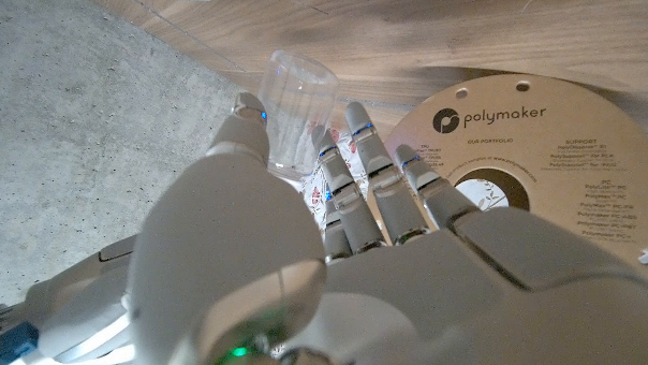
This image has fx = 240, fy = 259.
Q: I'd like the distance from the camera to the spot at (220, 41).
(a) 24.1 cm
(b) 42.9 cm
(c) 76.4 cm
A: (b)
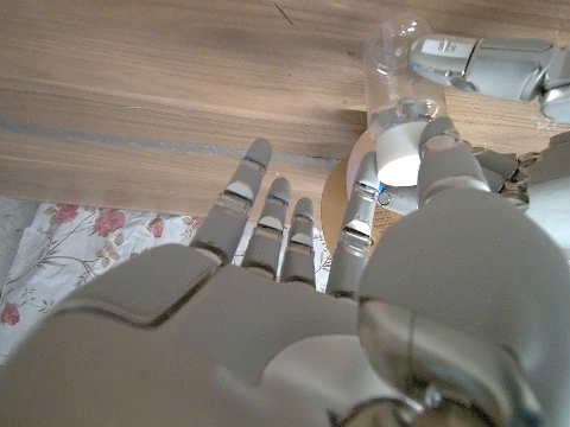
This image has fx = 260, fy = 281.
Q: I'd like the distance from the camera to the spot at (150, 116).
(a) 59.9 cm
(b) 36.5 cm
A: (b)
